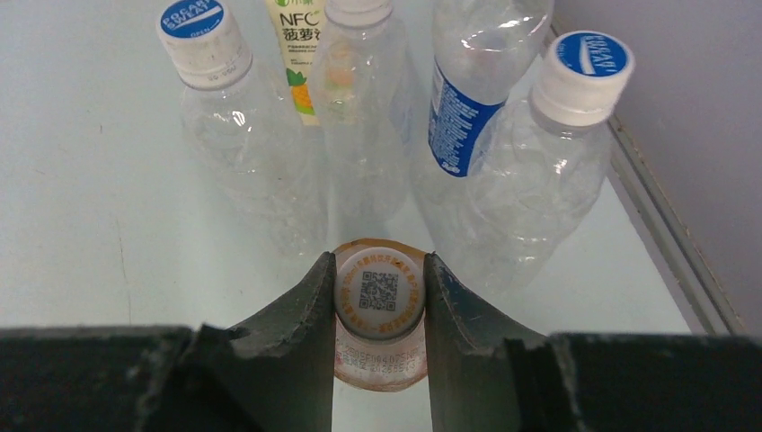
Need depth of the white cap at (589, 65) from the camera. Tell me briefly.
Answer: The distance between the lens and the white cap at (589, 65) is 134 millimeters.
For my lab report, what is the width of the white cap at (589, 65)? Tell me briefly.
Answer: The white cap at (589, 65) is roughly 30 millimeters across.
